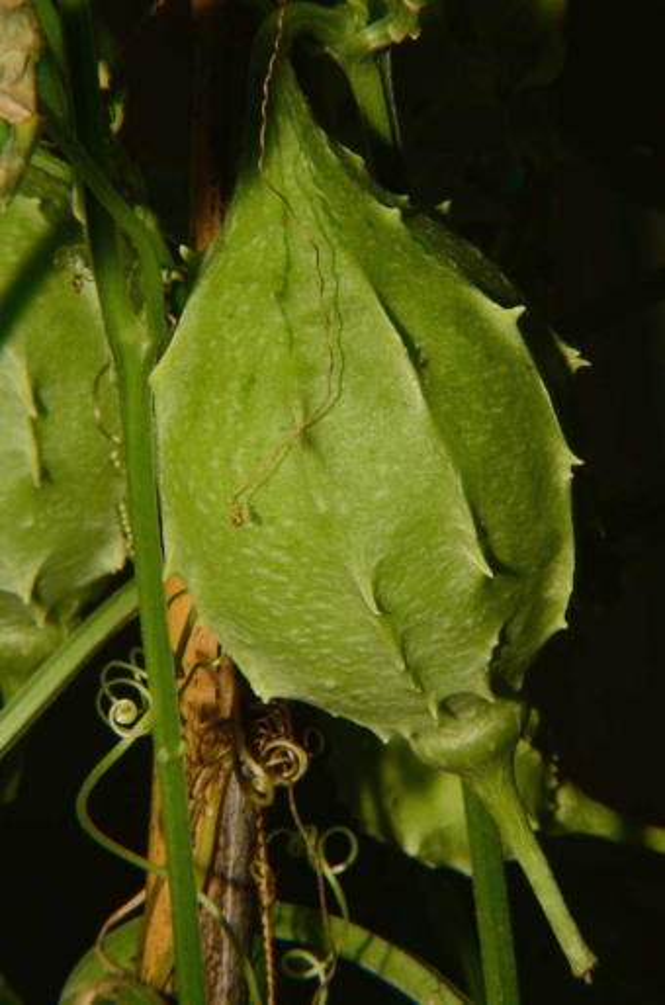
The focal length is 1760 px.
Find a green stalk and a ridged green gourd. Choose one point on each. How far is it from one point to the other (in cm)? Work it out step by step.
Green stalk: pixel (531, 857), depth ≈ 16.1 cm
Ridged green gourd: pixel (364, 466), depth ≈ 14.2 cm
Gap in the image plane ≈ 3.9 cm
Depth gap = 16.1 - 14.2 = 1.9 cm
Distance = sqrt(gap in the image plane^2 + depth gap^2) = sqrt(3.9^2 + 1.9^2) = 4.3 cm
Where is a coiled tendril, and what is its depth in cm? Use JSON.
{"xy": [124, 702], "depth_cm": 17.2}
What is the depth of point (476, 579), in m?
0.147
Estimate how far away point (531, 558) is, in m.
0.150
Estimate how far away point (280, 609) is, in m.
0.148
